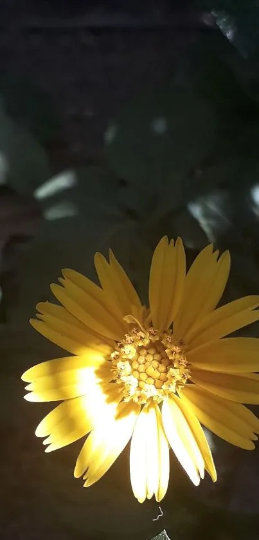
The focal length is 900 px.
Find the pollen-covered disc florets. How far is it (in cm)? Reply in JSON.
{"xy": [149, 365], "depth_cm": 11.0}
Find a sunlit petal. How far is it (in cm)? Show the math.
Pixel: (182, 439)
Edges: (166, 400), (198, 483)
Size in pixels = sqrt((198 - 166)^2 + (483 - 400)^2) = 89 px
Real size ≈ 1.1 cm
Distance from the camera = focal length * real size / size in pixels = 900 * 1.1 / 89 = 11.1 cm
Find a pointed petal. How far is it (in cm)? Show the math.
Pixel: (195, 291)
Edges: (178, 338), (211, 244)
Size in pixels = sqrt((211 - 178)^2 + (338 - 244)^2) = 100 px
Real size ≈ 1.1 cm
Distance from the camera = focal length * real size / size in pixels = 900 * 1.1 / 100 = 9.9 cm
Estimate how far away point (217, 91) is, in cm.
11.1
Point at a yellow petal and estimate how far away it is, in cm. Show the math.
Pixel: (161, 457)
Edges: (155, 401), (162, 498)
Size in pixels = sqrt((162 - 155)^2 + (498 - 401)^2) = 97 px
Real size ≈ 1.2 cm
Distance from the camera = focal length * real size / size in pixels = 900 * 1.2 / 97 = 11.1 cm
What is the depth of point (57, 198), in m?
0.12
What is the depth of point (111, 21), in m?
0.13
